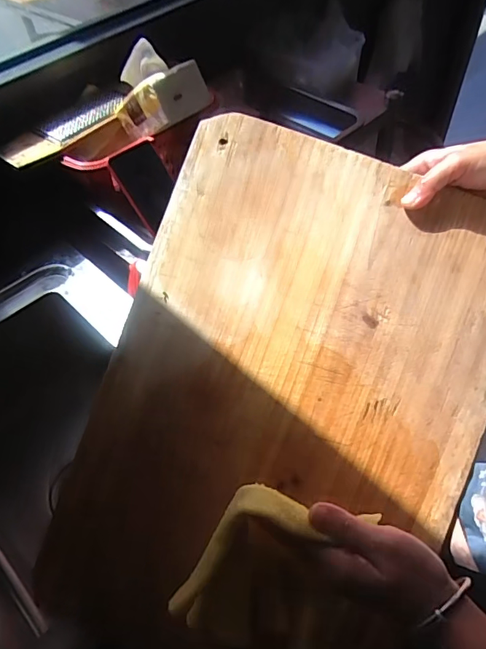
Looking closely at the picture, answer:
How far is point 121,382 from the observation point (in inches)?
16.43

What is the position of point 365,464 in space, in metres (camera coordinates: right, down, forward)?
(0.108, 0.125, 0.385)

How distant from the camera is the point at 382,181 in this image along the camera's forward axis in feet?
1.355

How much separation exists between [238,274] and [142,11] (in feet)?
2.162

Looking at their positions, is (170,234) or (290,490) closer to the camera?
(290,490)

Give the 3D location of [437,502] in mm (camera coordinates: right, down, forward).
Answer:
(172, 158, 381)

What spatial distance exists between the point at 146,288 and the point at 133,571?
24.7 centimetres

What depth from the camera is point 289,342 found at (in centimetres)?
40.4

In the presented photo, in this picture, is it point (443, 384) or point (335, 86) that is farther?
point (335, 86)

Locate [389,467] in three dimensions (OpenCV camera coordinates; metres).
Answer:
(0.129, 0.127, 0.385)

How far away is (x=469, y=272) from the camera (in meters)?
0.398

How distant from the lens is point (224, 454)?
0.396 meters

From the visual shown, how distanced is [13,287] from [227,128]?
45.9cm

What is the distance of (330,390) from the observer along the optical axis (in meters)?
0.393

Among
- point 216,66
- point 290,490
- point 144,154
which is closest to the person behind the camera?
point 290,490

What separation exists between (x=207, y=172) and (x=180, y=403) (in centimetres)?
20.9

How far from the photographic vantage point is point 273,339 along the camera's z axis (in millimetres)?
405

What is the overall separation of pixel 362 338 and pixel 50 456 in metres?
0.593

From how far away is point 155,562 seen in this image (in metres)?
0.382

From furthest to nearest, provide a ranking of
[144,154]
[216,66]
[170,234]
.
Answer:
[216,66]
[144,154]
[170,234]

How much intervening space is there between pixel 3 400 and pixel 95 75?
1.802 feet

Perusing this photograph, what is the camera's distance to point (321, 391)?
0.393 m

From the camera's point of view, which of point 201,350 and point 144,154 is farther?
point 144,154
